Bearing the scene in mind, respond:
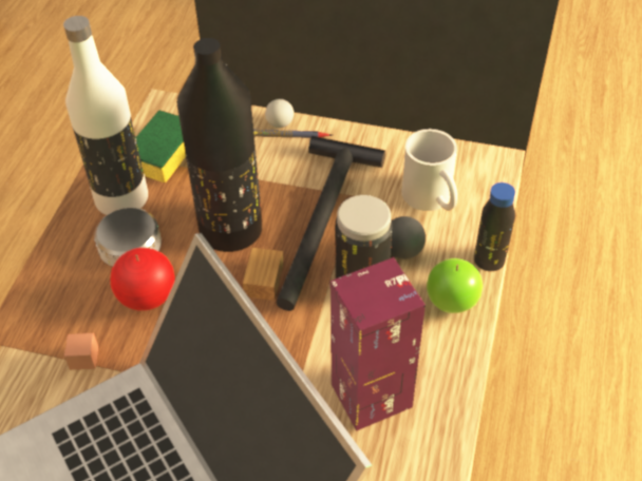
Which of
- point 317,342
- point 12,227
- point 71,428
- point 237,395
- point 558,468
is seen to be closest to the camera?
point 237,395

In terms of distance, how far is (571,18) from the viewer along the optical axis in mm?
2771

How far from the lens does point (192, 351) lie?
3.313 ft

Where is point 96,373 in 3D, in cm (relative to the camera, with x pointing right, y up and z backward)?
(-27.2, -16.2, -110.1)

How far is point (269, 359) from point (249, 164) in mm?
303

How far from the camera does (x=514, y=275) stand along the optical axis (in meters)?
2.138

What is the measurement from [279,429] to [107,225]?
1.446 ft

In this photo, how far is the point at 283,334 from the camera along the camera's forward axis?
1133mm

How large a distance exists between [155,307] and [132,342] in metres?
0.052

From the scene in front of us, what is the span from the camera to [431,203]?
1.252 m

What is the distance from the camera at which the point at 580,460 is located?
183.8 centimetres

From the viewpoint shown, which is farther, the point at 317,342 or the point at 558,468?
the point at 558,468

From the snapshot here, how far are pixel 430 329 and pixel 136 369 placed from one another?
362 mm

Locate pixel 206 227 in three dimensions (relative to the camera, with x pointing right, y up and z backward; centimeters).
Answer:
(-15.1, 1.7, -119.3)

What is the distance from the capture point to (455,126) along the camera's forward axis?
64.69 inches

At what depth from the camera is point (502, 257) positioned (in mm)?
1178
